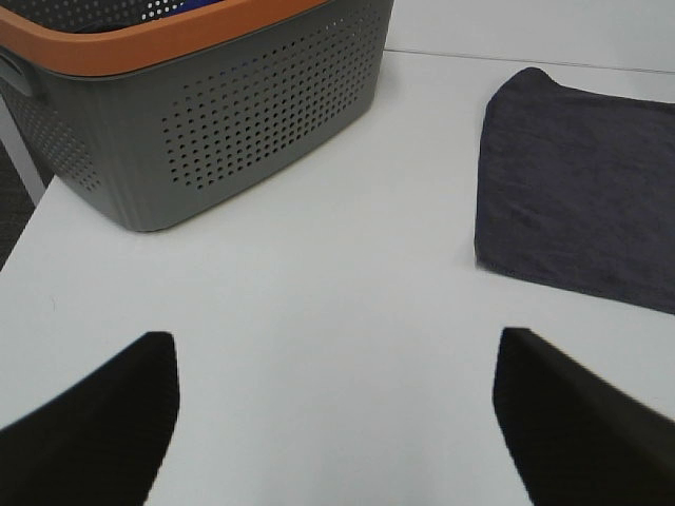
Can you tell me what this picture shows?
A white tabletop with a grey, orange-rimmed basket on the left and a dark grey cloth on the right, with two black gripper fingers in the foreground.

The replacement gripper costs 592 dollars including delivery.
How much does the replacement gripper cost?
592 dollars

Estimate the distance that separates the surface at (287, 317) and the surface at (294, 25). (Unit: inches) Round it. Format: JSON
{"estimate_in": 9}

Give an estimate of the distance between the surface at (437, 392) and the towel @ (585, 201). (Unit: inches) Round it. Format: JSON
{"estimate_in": 11}

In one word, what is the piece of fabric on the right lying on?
Table

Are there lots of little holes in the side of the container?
Yes, there are.

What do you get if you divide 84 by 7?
Dividing 84 by 7 gives 12.

